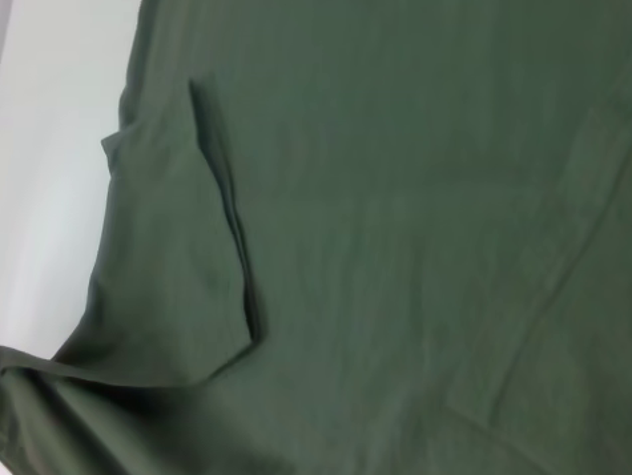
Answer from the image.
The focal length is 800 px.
> The surface at (x=268, y=116) is how far from the surface at (x=417, y=16) (cm)?
~10.6 cm.
> The surface at (x=177, y=221) is how far from the surface at (x=204, y=17) (cm)?
~13.5 cm.
> The surface at (x=76, y=194) is how far from the surface at (x=276, y=447) (cm)?
~31.7 cm.
> Report the depth value at the surface at (x=177, y=221). Use cm.
~46.4 cm.
